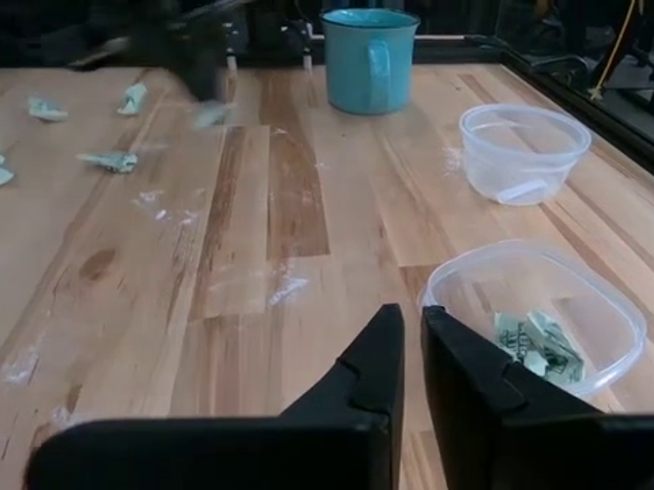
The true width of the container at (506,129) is 9.0 centimeters.
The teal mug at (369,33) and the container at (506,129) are 17.5 centimeters apart.
